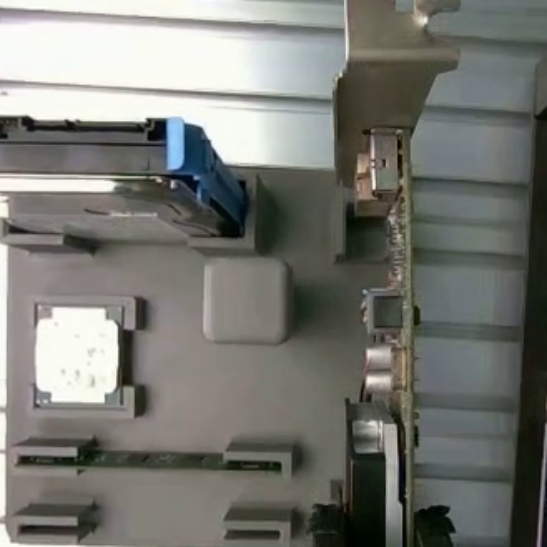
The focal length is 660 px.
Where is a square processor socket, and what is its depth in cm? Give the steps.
Location: (80, 335)
Opposite edges: (86, 301), (86, 414)
Apparent size = 414 - 301 = 113 px
Physical size ~ 6.0 cm
Depth = focal length * physical size / apparent size = 660 * 6.0 / 113 = 35.0 cm
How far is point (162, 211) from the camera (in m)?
0.247
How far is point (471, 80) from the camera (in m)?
0.360
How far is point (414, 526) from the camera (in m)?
0.144
